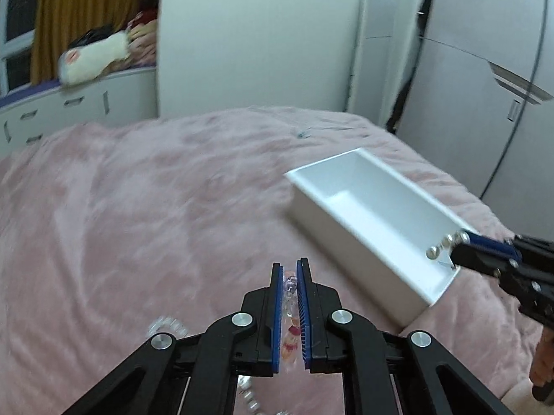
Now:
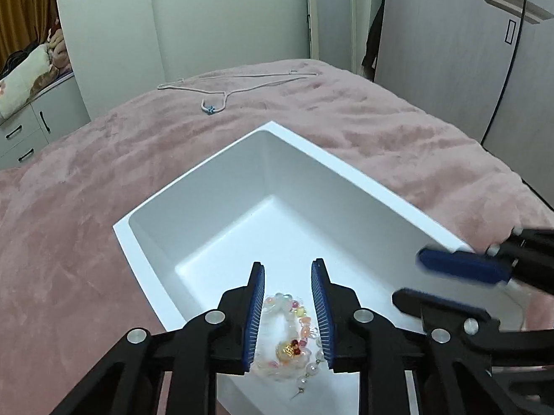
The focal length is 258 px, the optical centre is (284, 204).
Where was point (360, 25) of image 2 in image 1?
[391, 89]
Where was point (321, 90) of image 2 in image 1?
[368, 139]
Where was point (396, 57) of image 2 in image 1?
[416, 122]
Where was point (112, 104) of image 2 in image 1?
[182, 108]
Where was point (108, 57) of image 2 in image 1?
[190, 67]
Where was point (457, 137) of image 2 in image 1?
[452, 181]
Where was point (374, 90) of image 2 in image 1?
[403, 146]
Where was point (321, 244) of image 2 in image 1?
[374, 217]
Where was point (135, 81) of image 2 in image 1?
[206, 95]
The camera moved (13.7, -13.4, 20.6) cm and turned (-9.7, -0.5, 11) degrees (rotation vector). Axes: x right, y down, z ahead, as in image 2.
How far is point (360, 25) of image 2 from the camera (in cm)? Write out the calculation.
In image 1: (391, 89)
Lens distortion: too large to triangulate
Estimated depth ~ 135.3 cm
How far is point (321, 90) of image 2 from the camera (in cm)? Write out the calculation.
In image 1: (368, 139)
Lens distortion: too large to triangulate
Estimated depth ~ 49.8 cm
